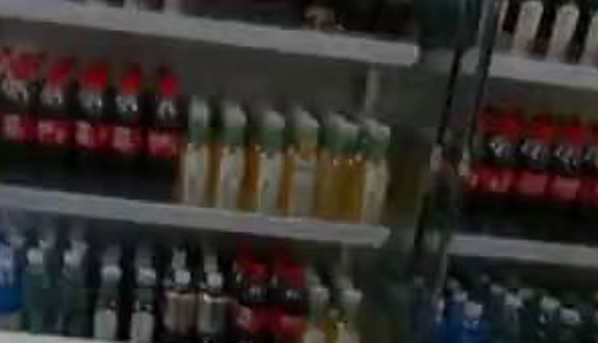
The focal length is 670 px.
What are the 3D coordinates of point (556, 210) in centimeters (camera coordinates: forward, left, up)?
(150.0, -52.1, -8.6)

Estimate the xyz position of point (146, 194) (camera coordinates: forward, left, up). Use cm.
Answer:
(128.8, 30.3, -4.5)

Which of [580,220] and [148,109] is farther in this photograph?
[580,220]

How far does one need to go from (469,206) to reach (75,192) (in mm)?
807

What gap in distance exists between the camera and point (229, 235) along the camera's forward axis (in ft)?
5.07

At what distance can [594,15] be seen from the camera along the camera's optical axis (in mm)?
1465

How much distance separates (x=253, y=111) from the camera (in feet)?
4.64

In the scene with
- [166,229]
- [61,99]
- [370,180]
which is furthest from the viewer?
[166,229]

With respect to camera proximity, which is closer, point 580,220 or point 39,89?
point 39,89

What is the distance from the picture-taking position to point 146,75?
143.8cm

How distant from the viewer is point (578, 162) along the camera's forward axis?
1.50 m

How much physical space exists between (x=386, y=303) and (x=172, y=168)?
1.692ft

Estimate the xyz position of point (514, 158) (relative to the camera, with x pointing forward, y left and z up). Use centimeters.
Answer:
(146.7, -42.6, 2.3)

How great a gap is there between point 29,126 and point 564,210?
110.5 cm

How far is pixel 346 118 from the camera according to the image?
1.47 m

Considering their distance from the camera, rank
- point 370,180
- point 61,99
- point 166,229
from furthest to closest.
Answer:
point 166,229 > point 370,180 > point 61,99

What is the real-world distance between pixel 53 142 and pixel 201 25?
35.7 cm

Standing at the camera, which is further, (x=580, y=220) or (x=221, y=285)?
(x=580, y=220)

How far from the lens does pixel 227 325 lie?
1.38 meters

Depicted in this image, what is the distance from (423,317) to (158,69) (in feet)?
2.54

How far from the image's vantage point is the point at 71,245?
1346 millimetres

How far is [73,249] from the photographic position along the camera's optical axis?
1.33 meters
